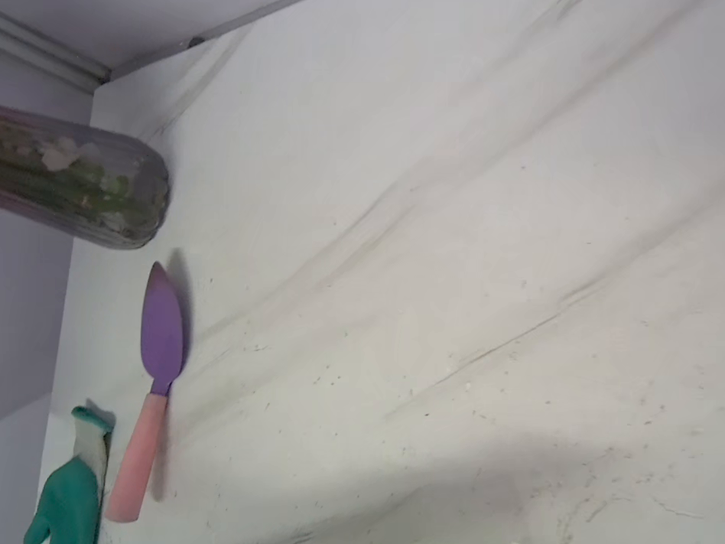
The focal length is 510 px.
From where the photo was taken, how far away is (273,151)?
0.460 metres

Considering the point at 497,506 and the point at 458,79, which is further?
the point at 458,79

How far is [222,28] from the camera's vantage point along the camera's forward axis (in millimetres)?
582

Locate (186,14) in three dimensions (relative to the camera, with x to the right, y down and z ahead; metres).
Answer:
(-0.169, -0.236, 0.587)

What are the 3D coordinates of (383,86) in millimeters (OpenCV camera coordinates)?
(19, -121, 386)

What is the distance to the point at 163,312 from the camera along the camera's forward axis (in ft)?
1.671

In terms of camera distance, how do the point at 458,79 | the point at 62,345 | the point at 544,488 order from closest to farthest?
the point at 544,488, the point at 458,79, the point at 62,345

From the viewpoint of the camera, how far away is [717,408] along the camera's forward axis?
201 mm

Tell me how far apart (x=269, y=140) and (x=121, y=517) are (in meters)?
0.319

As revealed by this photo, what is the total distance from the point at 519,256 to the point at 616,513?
0.446 ft

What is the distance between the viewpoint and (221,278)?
1.569 ft

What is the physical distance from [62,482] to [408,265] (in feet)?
1.507

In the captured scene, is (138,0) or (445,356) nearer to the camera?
(445,356)

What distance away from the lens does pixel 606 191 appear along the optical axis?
0.258 metres

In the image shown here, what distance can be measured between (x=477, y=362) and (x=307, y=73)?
0.895ft

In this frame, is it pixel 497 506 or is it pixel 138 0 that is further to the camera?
pixel 138 0

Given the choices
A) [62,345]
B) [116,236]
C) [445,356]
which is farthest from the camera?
[62,345]

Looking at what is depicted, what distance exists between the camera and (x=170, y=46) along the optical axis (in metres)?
0.649

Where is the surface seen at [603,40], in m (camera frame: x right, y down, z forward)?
(0.132, -0.116, 0.277)

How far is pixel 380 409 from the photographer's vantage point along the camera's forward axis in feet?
1.082

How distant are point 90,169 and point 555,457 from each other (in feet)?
1.527

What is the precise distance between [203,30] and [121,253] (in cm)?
23.5

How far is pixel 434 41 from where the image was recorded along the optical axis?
0.361 metres
